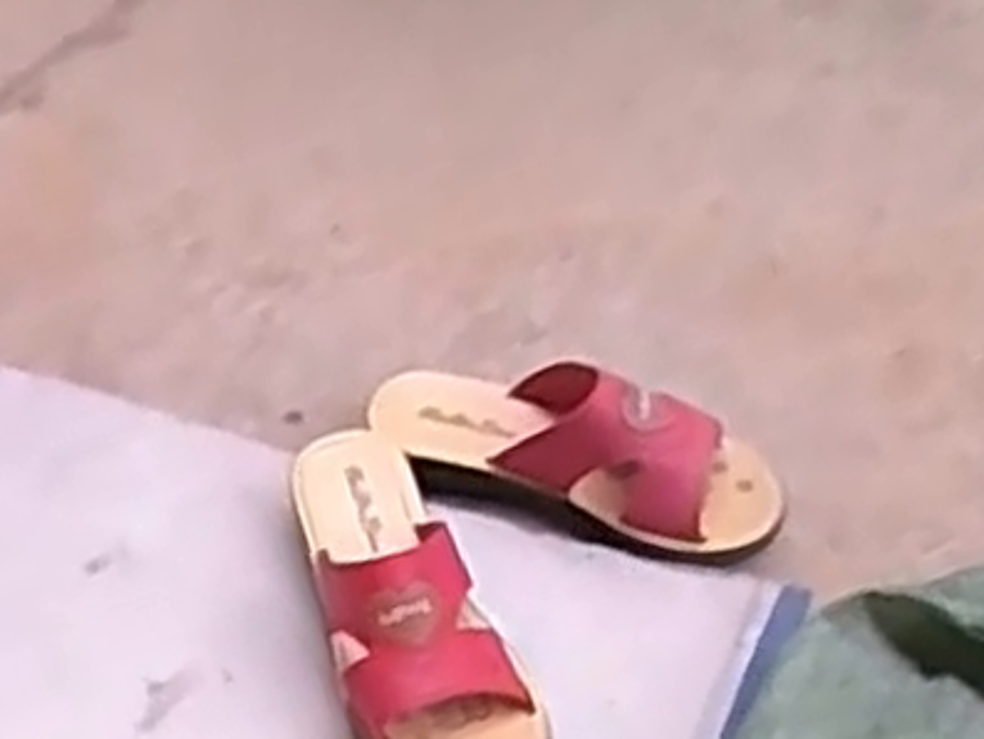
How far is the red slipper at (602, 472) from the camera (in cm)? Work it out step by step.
Opposite edges: (381, 383), (781, 527)
Actual span across the line of sight ≈ 23.1 cm
Span in pixels = √((781 − 381)² + (527 − 383)²) = 425 px
Focal length ≈ 1800 px
Depth = focal length × actual span / span in pixels = 1800 × 23.1 / 425 = 97.8 cm
